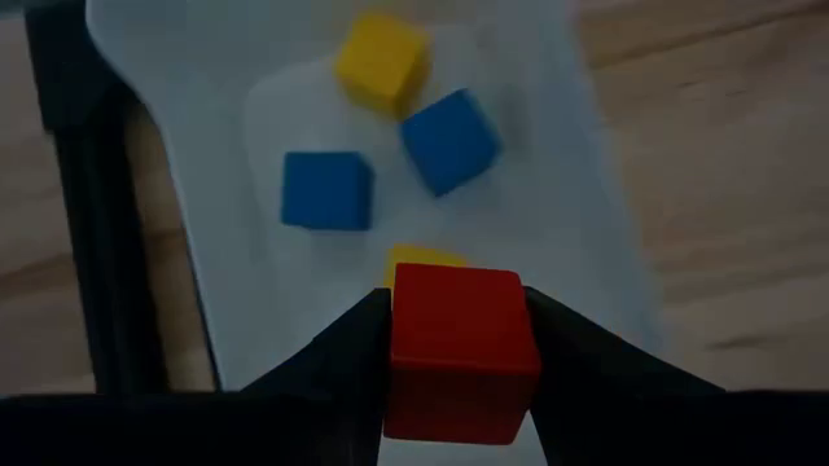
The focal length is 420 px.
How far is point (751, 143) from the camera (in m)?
0.19
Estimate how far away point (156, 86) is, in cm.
15.2
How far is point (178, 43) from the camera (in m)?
0.16
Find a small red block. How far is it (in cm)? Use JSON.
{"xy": [460, 350], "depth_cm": 8.0}
